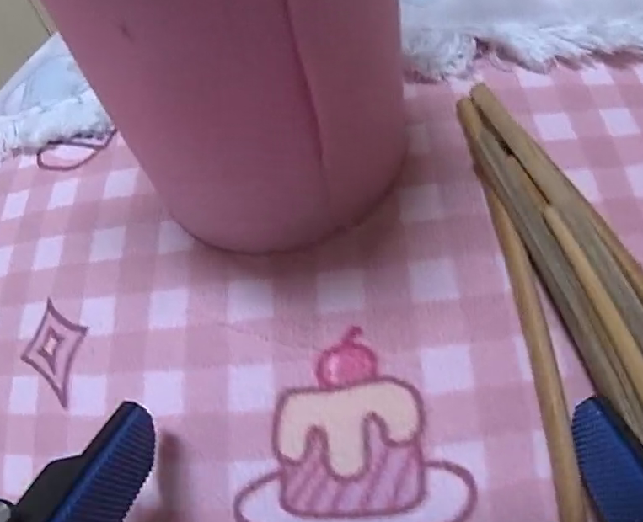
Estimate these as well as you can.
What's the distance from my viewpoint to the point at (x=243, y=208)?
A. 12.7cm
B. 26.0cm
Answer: A
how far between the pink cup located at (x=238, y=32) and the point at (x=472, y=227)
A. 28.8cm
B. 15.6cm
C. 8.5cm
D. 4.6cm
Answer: C
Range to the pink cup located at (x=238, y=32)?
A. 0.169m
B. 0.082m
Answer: B
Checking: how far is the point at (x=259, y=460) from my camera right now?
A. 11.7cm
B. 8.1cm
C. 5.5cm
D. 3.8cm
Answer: A
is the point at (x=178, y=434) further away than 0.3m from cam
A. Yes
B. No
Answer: B
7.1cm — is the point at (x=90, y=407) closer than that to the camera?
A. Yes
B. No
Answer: B
